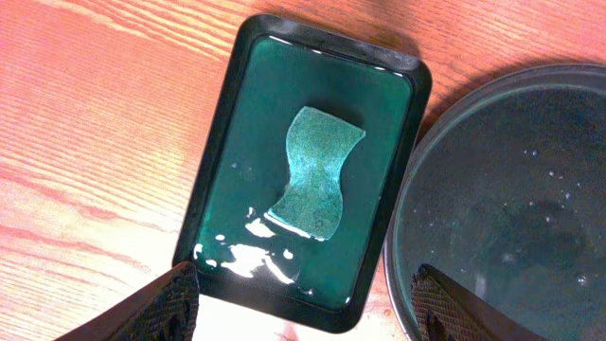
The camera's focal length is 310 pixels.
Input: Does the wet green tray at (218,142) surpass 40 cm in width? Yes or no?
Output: no
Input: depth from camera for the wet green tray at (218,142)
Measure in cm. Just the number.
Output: 31.1
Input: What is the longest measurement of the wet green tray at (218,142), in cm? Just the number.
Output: 27.6
